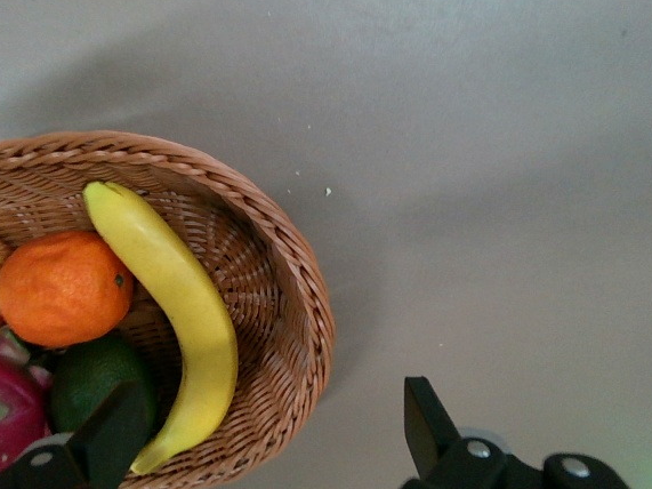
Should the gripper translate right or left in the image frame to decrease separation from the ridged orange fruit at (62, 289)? left
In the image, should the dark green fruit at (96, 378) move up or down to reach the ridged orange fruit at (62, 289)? up
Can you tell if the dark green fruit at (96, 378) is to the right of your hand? no
